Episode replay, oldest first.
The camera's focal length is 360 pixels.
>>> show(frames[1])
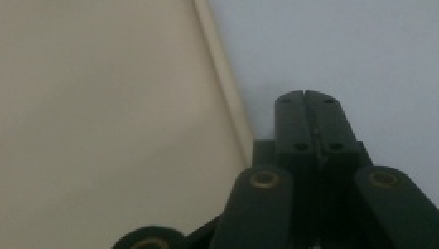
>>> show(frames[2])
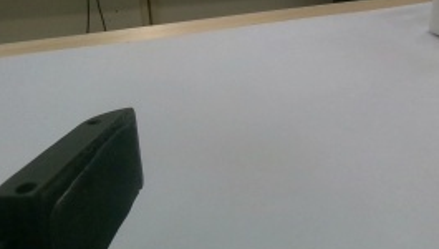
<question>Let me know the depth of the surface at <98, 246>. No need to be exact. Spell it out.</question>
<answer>eight centimetres</answer>
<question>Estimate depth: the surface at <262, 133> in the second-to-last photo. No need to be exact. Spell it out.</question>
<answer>ten centimetres</answer>
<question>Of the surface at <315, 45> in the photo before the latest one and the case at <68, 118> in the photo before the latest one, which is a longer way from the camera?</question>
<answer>the surface at <315, 45> in the photo before the latest one</answer>
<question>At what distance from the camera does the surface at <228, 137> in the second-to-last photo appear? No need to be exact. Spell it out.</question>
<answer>ten centimetres</answer>
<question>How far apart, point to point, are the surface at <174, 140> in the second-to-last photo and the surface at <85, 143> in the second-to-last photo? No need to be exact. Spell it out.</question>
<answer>two centimetres</answer>
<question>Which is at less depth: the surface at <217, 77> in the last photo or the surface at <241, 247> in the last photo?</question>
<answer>the surface at <241, 247> in the last photo</answer>
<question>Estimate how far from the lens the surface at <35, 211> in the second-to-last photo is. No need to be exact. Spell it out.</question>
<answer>nine centimetres</answer>
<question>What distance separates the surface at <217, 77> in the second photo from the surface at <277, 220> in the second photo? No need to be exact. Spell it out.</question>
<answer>seventeen centimetres</answer>
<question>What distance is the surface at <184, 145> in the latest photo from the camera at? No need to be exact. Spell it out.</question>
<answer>twenty-six centimetres</answer>
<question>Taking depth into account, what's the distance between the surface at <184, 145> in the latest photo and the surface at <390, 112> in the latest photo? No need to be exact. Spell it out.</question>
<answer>seventeen centimetres</answer>
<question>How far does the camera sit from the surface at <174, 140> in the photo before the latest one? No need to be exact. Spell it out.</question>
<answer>nine centimetres</answer>
